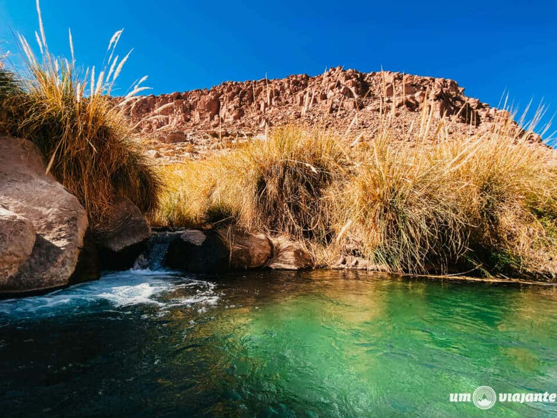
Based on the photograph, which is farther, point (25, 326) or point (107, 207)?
point (107, 207)

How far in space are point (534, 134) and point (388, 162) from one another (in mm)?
2214

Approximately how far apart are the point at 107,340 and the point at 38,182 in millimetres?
2081

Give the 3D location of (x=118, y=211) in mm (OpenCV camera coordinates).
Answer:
(-1870, 26, 3687)

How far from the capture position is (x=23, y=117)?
3225mm

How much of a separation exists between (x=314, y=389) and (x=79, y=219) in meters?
2.63

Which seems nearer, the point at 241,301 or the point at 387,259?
the point at 241,301

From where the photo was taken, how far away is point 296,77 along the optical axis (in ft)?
169

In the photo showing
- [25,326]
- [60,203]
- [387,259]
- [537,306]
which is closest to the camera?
[25,326]

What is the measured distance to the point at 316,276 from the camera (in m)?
3.44

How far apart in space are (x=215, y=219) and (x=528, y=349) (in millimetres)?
3631

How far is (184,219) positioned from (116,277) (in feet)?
6.04

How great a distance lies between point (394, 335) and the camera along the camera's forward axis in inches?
73.0

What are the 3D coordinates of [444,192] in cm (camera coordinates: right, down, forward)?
(181, -18, 351)

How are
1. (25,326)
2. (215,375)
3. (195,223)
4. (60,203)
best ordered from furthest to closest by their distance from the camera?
(195,223) > (60,203) > (25,326) > (215,375)

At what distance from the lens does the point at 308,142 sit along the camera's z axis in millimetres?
4471

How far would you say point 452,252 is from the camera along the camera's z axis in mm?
3641

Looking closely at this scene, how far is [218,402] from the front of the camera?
46.8 inches

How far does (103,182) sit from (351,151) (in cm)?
321

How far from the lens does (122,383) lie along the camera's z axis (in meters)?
1.29

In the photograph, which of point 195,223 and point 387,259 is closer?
point 387,259

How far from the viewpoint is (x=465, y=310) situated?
2312 mm

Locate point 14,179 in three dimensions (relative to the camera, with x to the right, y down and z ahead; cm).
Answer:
(-242, -27, 288)
